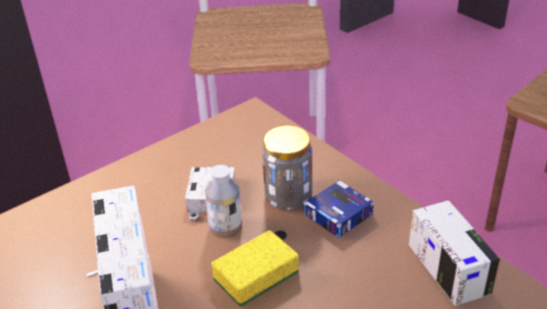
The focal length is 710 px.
- Roughly how far is the box at (453, 253) from the point at (214, 48) in the actual scene? No need to be exact.
- Best guess: 1.44 meters.
- So how far away from us is the sponge at (255, 268) in this picture? No need to be exact.
- 1.02 meters.
- Work out how far the box at (453, 253) is from the camera's viewpoint. No need to be exact.
- Looks like 0.99 meters.
- the point at (375, 187) vs the point at (89, 295), which is further away
- The point at (375, 187), I'd say.
- Tell which is farther away: the point at (329, 221) or the point at (214, 48).
- Probably the point at (214, 48).
- What's the distance between the point at (335, 273) and the point at (89, 295)? No need to be exact.
- I get 0.37 meters.
